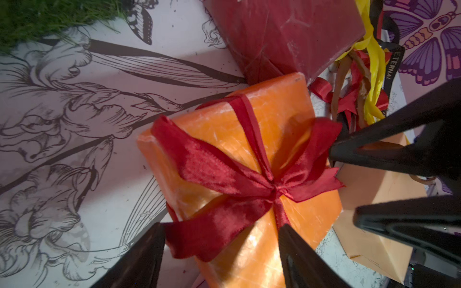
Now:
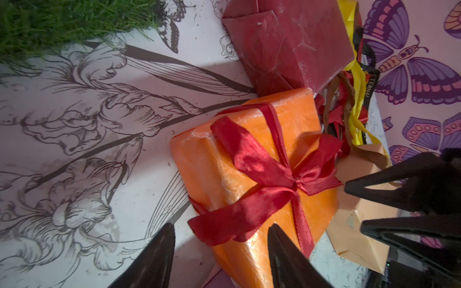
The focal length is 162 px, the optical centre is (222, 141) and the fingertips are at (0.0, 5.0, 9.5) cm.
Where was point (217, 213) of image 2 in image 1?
[180, 226]
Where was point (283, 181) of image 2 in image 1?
[255, 190]
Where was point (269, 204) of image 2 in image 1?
[239, 217]
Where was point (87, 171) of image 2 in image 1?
[51, 178]
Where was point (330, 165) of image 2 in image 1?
[320, 165]
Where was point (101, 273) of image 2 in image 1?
[71, 284]
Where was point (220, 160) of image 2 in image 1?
[170, 168]
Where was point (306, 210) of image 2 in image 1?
[296, 219]
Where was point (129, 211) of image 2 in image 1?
[100, 218]
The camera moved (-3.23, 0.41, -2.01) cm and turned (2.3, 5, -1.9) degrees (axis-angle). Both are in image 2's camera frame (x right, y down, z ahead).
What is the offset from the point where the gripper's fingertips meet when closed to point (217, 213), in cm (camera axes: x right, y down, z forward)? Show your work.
Same point in image 1: (180, 226)
Lens distortion: small
With the camera's turn undone = (180, 226) rotated by (-2.3, -5, 1.9) degrees = (160, 235)
Disparity in x = 160 - 217 = -57 px
Pixels from centre = 160 - 222 = -62 px
Depth = (focal length * move right - pixels from centre * move ahead) / disparity = (162 * (-3.23) - (-62) * (-2.01)) / (-57) = (-523.26 - 124.62) / (-57) = -647.88 / (-57) = 11.4 cm
Right of the camera ~ -0.4 cm
Down from the camera ~ 4.8 cm
Offset = (right, down, depth) - fingertips = (-0.4, 4.8, 11.4) - (0.0, 5.0, 9.5) = (-0.4, -0.2, 1.9) cm
If I closed now, would that point be between the fingertips? no
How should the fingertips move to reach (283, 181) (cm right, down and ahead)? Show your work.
Same point in image 1: (255, 190)
Lens distortion: small
With the camera's turn undone = (255, 190) rotated by (-2.3, -5, 1.9) degrees = (239, 197)
Disparity in x = 239 - 283 = -44 px
Pixels from centre = 239 - 222 = 17 px
Depth = (focal length * move right - pixels from centre * move ahead) / disparity = (162 * (-3.23) - 17 * (-2.01)) / (-44) = (-523.26 - (-34.17)) / (-44) = -489.09 / (-44) = 11.1 cm
Right of the camera = (x - centre x) * depth / focal length = (283 - 222) * 11.1 / 162 = 4.2 cm
Down from the camera = (y - centre y) * depth / focal length = (181 - 141) * 11.1 / 162 = 2.7 cm
Offset = (right, down, depth) - fingertips = (4.2, 2.7, 11.1) - (0.0, 5.0, 9.5) = (4.2, -2.3, 1.6) cm
If I closed now, would that point be between the fingertips? no
